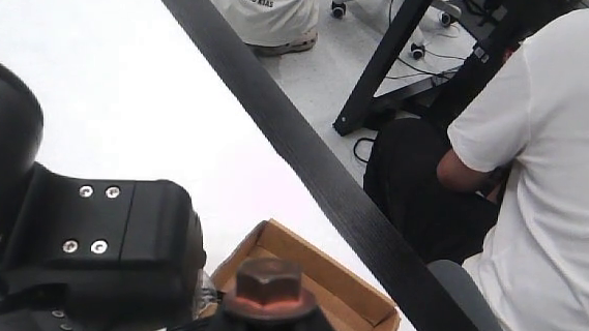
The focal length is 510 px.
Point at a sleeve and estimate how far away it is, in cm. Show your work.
Pixel: (490, 133)
Endpoints: (482, 92), (530, 135)
Apparent size = sqrt((530 - 482)**2 + (135 - 92)**2) = 64 px
Physical size ~ 9.1 cm
Depth = focal length * physical size / apparent size = 510 * 9.1 / 64 = 72.5 cm
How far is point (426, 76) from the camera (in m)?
1.992
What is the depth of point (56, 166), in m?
0.515
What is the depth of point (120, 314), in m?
0.214
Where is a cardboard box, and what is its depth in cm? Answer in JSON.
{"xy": [363, 317], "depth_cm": 50.7}
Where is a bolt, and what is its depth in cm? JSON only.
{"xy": [71, 245], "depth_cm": 20.0}
